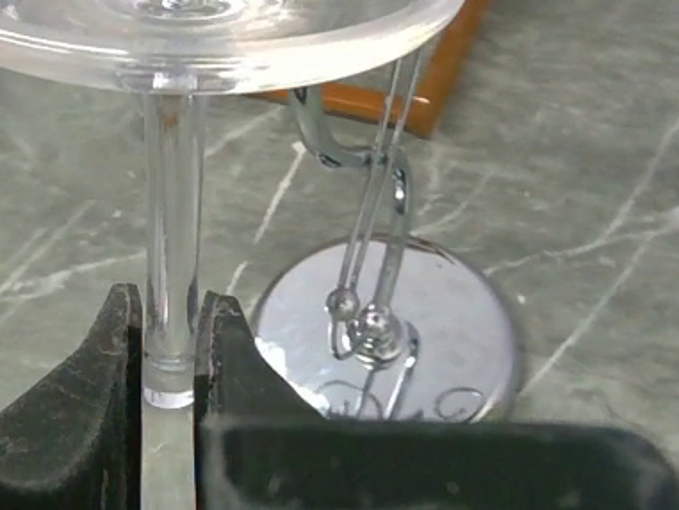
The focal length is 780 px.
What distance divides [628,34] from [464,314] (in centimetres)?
26.5

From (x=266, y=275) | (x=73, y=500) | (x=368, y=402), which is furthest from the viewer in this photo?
(x=266, y=275)

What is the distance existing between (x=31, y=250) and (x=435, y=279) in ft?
0.87

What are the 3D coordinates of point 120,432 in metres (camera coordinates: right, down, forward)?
(-0.026, 0.021, 0.090)

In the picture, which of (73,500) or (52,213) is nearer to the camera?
(73,500)

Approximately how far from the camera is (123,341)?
11.2 centimetres

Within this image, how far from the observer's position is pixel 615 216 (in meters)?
0.48

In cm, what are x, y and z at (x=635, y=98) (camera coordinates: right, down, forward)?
(19.0, -10.2, 53.5)

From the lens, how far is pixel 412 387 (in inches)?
16.18

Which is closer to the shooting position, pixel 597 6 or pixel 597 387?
pixel 597 387

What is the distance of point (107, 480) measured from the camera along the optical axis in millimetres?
82

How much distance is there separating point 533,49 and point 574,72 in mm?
35

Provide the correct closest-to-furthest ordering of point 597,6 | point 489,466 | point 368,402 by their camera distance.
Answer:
point 489,466 < point 368,402 < point 597,6

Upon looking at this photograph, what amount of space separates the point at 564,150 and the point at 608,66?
0.269ft

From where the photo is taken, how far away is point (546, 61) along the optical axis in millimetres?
560

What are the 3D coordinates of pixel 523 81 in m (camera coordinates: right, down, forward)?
(0.123, -0.120, 0.551)

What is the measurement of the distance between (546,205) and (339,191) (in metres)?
0.13

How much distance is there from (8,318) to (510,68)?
38.1 cm

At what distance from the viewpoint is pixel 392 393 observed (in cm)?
41.0

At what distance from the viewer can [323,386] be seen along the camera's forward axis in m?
0.41

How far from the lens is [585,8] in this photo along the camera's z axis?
1.928 feet

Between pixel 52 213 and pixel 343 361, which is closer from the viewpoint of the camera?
pixel 343 361

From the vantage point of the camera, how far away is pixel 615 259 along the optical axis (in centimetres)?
46.9
